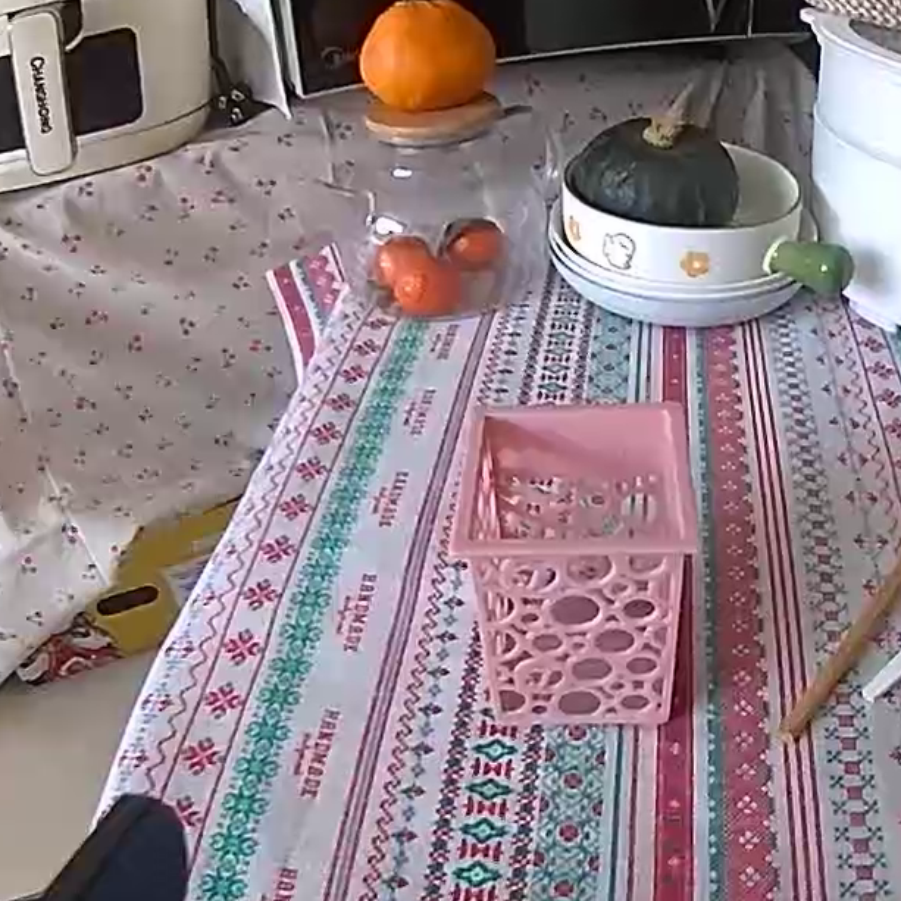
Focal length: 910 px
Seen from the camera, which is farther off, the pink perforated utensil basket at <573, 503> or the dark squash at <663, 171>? the dark squash
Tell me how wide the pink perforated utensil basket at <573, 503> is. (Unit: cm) 6.8cm
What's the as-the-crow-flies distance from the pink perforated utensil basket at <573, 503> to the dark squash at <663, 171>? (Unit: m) 0.247m
